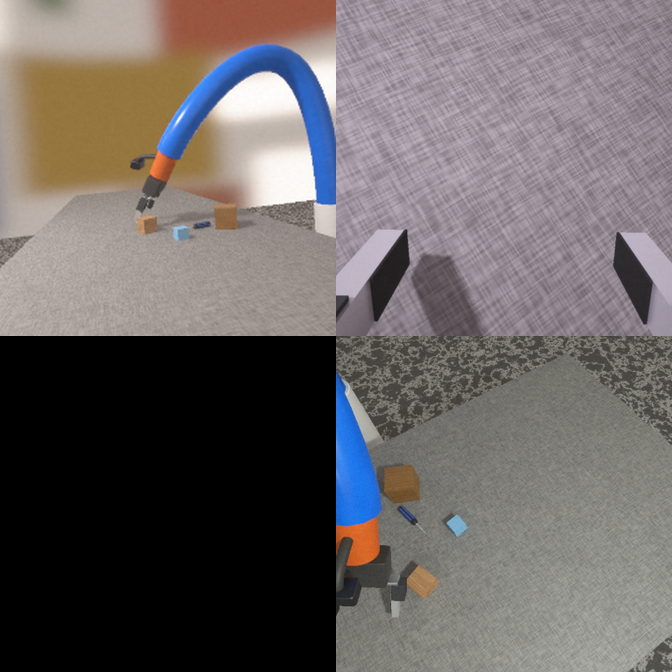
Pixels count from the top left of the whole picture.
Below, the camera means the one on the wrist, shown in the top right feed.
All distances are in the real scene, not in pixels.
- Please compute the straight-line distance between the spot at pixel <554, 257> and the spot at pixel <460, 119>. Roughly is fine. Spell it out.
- Nine centimetres
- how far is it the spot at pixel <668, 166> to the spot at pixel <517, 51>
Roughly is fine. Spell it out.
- Twelve centimetres
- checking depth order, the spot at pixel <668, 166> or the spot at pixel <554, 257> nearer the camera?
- The spot at pixel <554, 257>
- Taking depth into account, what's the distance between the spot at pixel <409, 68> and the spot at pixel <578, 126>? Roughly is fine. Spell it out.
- Ten centimetres
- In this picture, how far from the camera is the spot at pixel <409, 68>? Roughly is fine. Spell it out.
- Nineteen centimetres
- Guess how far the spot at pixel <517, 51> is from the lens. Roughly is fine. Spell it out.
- Twenty centimetres
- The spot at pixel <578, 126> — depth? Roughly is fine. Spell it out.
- Twenty centimetres
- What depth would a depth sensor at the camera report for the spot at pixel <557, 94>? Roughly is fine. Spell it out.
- Twenty centimetres
